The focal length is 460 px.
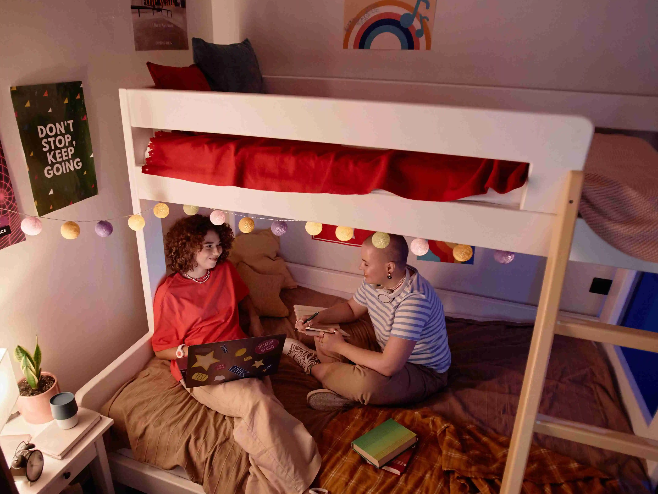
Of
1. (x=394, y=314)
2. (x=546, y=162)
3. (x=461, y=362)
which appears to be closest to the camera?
(x=546, y=162)

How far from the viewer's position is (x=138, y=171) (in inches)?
67.5

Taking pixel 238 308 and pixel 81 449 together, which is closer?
pixel 81 449

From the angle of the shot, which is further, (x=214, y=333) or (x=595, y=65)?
(x=595, y=65)

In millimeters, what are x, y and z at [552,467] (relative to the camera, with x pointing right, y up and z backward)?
(764, -762, -1601)

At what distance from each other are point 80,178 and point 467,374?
6.25 feet

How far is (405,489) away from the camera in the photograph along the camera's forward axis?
4.94 ft

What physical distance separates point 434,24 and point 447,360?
166 cm

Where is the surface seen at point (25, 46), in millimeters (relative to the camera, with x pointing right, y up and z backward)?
(-1040, 682, -1539)

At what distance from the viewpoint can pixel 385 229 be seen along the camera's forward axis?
1.46m

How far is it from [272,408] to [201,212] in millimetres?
1556

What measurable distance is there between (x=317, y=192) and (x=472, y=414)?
114 centimetres

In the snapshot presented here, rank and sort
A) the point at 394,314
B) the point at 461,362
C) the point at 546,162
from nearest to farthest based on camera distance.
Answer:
1. the point at 546,162
2. the point at 394,314
3. the point at 461,362

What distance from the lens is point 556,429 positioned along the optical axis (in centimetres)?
129

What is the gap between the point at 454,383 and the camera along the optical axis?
210cm

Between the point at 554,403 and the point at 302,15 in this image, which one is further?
the point at 302,15

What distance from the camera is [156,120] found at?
160 cm

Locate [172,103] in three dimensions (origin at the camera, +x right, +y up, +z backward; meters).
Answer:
(-0.53, 0.48, -1.55)

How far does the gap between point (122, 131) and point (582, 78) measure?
216 centimetres

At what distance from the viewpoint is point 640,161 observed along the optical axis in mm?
1680

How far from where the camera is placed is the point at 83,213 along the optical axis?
74.4 inches

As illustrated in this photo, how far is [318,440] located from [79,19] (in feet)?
6.09

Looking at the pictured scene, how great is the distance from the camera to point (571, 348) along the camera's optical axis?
234 cm
